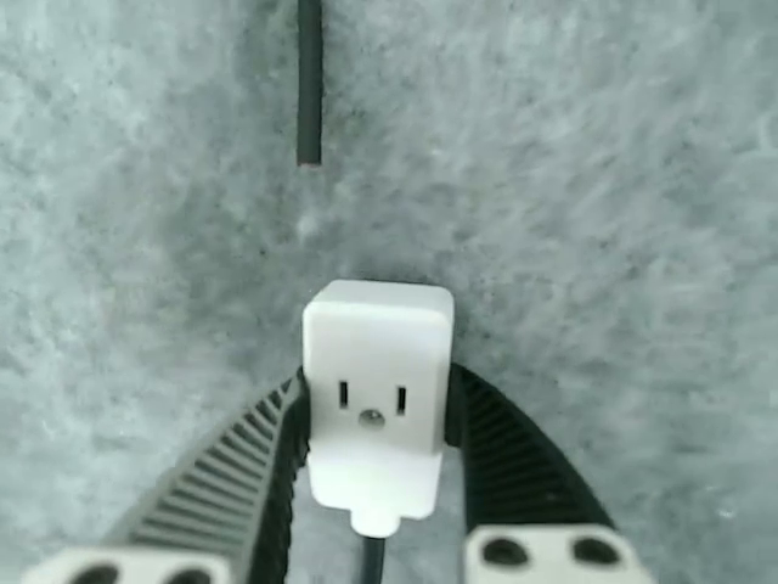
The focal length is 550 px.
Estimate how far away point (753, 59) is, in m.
0.11
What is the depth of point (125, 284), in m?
0.14
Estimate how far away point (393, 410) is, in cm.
11.2
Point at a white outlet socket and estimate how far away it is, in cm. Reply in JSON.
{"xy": [375, 365], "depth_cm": 10.9}
